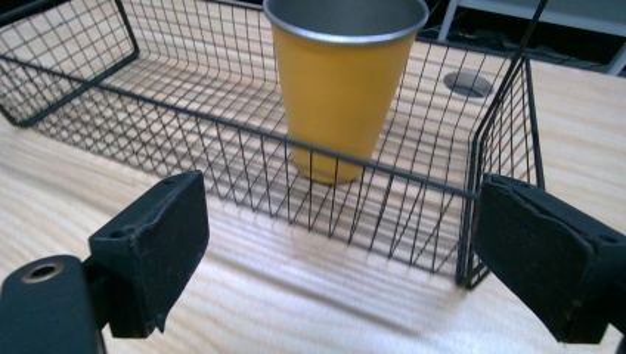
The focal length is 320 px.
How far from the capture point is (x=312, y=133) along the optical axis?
0.639 ft

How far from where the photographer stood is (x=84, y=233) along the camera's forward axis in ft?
0.672

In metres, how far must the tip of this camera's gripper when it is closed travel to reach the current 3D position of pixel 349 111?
0.075

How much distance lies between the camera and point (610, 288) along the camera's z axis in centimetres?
5.6

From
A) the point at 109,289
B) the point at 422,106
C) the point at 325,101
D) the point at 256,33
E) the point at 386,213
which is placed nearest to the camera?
the point at 109,289

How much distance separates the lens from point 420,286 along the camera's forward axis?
0.605 feet

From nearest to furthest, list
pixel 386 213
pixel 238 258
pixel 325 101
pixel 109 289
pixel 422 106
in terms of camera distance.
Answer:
1. pixel 109 289
2. pixel 325 101
3. pixel 238 258
4. pixel 386 213
5. pixel 422 106

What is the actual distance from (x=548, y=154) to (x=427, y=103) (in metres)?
0.107

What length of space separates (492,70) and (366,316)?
31.0 cm

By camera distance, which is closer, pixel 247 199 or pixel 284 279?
pixel 284 279

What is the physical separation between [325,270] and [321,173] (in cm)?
6.7

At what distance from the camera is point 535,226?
0.066 metres

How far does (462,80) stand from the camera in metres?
0.334

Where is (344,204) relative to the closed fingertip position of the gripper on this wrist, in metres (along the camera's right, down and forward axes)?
(0.013, 0.013, 0.110)

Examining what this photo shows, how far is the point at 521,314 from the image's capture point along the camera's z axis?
175 mm

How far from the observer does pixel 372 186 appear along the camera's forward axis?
0.232 meters

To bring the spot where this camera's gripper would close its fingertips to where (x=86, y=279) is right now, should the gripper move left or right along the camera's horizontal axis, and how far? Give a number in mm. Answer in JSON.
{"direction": "left", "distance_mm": 49}

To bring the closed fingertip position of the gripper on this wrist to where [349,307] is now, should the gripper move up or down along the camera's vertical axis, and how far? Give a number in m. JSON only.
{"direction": "down", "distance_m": 0.066}

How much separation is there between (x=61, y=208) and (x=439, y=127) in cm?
29.5

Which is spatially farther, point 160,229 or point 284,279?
point 284,279

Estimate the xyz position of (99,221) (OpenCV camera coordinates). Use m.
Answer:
(-0.141, 0.030, 0.211)

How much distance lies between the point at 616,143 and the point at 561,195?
0.314 feet

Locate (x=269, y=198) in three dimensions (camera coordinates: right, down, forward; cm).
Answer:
(-2.9, 1.5, 21.9)

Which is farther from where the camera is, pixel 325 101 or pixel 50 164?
pixel 50 164

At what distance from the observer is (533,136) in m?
0.156

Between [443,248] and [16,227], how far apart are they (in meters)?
0.275

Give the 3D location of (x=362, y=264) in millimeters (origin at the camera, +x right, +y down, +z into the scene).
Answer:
(30, 53, 193)
